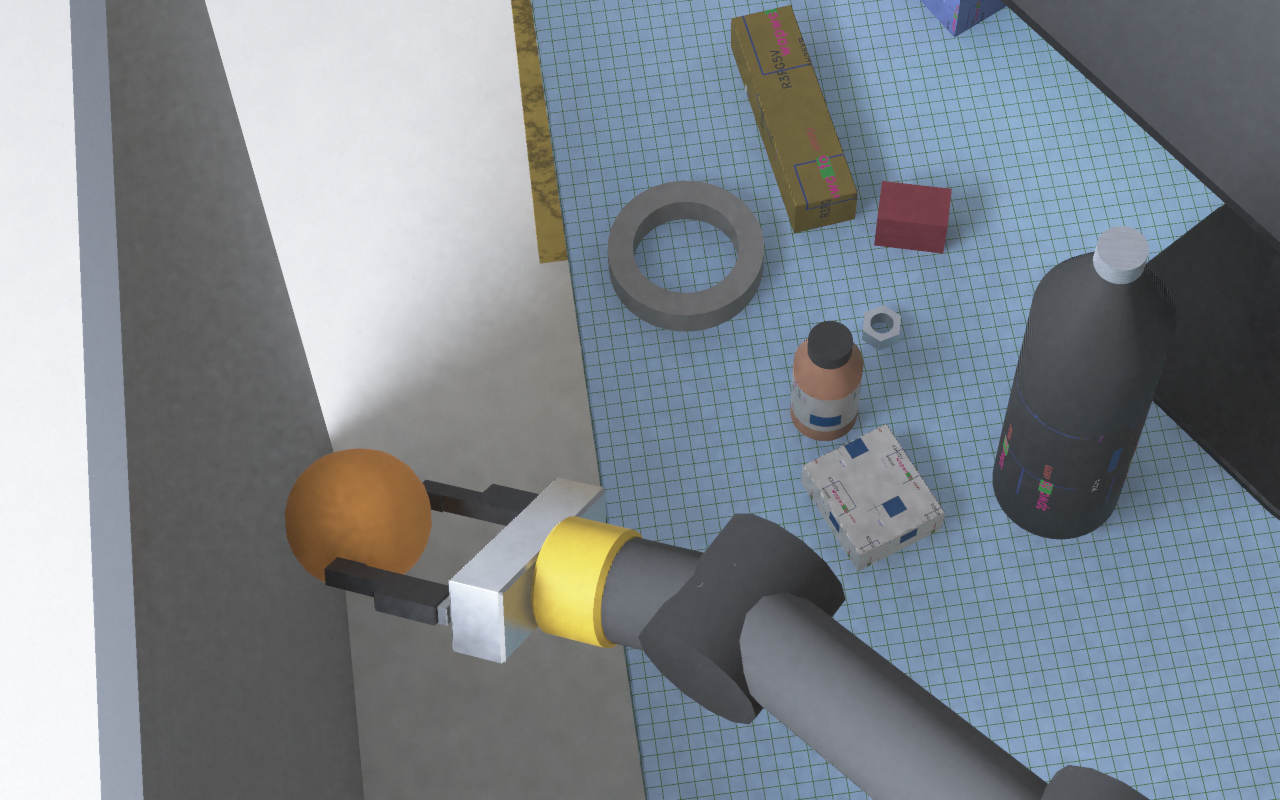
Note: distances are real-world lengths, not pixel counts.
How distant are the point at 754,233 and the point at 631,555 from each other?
500 mm

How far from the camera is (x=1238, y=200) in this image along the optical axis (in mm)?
1689

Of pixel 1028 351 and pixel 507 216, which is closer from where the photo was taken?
pixel 1028 351

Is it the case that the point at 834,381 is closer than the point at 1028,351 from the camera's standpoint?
No

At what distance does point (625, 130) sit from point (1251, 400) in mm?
496

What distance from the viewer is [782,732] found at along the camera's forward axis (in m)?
1.673

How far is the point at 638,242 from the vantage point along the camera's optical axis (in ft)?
6.053

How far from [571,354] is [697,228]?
0.840 m

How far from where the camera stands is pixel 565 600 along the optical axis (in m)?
1.375

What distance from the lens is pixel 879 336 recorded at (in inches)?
70.62

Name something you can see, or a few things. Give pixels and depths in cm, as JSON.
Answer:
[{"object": "nut", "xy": [881, 317], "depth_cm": 180.8}, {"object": "block", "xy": [912, 217], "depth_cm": 181.1}]

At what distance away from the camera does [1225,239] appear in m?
1.829

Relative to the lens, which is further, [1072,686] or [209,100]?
[209,100]

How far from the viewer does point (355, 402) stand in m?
2.661

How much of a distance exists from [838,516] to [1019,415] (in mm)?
153

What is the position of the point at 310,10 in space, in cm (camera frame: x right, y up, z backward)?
(-37.5, 44.3, -289.6)

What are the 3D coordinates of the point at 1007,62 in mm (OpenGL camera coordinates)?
(277, 254, -1916)

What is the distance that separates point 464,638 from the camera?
4.521ft
